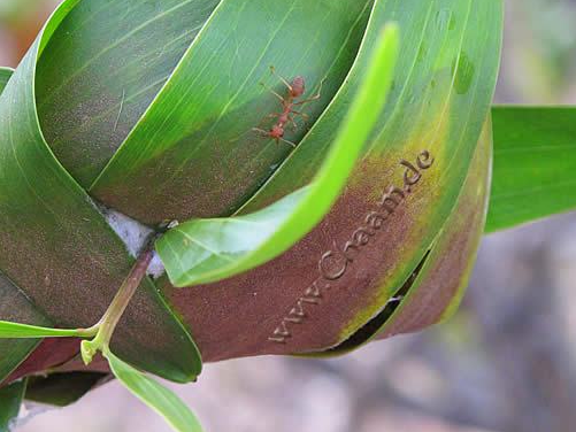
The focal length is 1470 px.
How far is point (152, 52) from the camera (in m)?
0.20
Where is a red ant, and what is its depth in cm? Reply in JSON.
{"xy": [288, 108], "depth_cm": 19.3}
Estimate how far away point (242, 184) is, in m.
0.20
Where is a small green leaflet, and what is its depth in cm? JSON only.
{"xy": [292, 210], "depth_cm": 16.0}
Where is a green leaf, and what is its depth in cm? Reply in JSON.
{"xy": [408, 129], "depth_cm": 19.5}
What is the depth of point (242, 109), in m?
0.20
